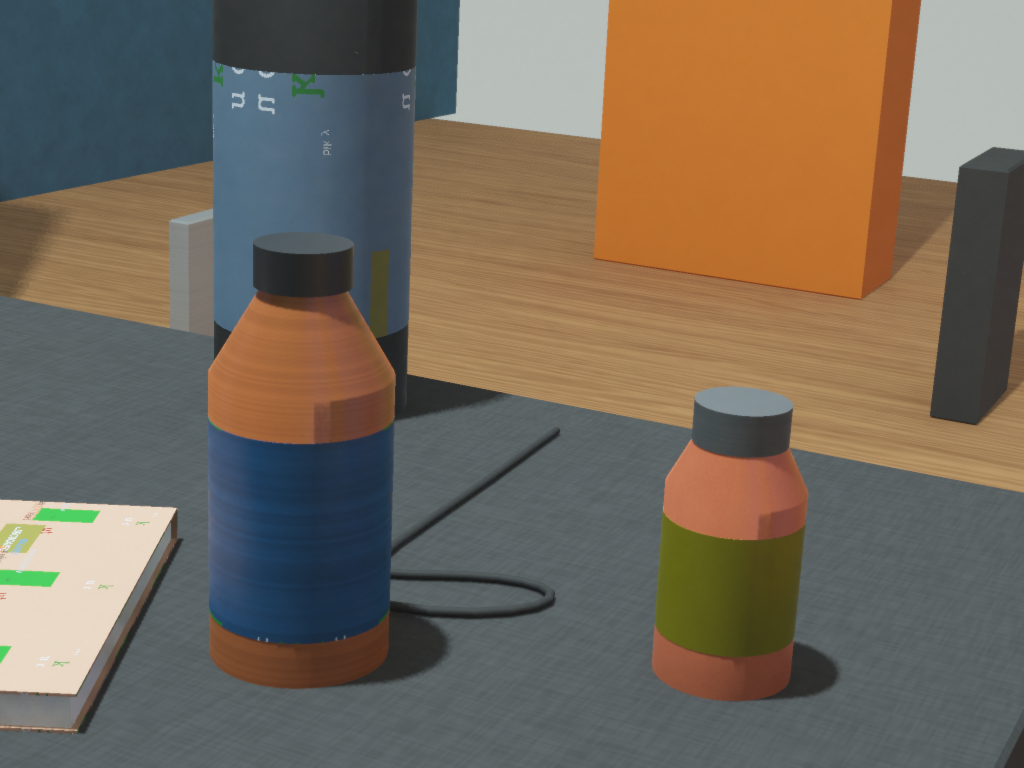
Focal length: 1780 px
### Edge to edge, how wide is the bottle at pixel <300, 475>?
A) 1.4 inches
B) 2.2 inches
B

### I'm curious how long the bottle at pixel <300, 475> is.
A) 5.5 inches
B) 2.7 inches
A

